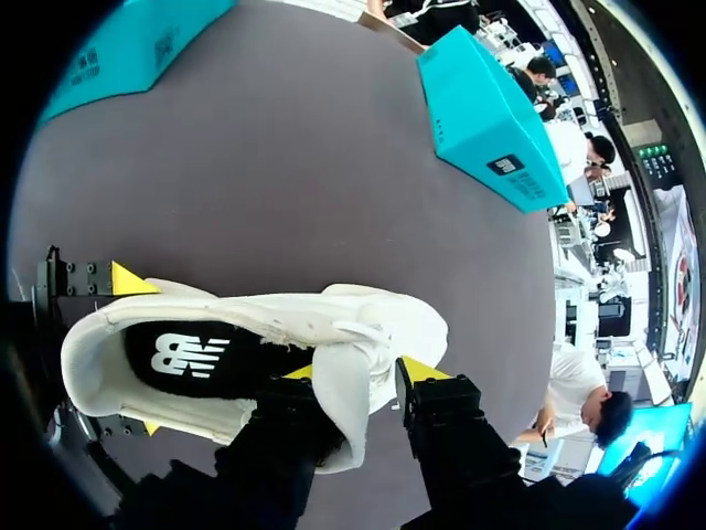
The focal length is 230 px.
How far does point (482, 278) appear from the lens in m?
0.347

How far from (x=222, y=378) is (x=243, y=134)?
212 millimetres

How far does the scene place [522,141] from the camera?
0.238 meters

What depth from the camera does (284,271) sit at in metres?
0.189

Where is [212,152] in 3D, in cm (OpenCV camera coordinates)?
(-14.3, -10.8, 15.6)

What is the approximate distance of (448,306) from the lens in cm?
29.5

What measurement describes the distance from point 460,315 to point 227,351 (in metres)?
0.287

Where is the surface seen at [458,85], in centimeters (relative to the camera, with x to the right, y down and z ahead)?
(14.1, -29.4, 25.9)

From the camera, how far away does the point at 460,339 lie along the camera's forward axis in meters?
0.305

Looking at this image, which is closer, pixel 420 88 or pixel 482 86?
pixel 482 86

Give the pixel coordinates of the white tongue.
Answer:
[353, 358]

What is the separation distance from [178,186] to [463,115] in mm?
359

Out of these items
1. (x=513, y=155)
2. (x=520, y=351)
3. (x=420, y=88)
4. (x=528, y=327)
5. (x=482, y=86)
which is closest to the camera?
(x=482, y=86)

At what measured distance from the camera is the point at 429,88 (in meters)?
0.317

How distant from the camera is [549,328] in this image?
57.9 centimetres

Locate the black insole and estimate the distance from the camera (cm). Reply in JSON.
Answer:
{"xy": [189, 356], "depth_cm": 11.1}

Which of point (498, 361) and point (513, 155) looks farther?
point (498, 361)

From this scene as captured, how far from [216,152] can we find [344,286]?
0.176 meters

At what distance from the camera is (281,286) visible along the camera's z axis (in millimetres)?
188
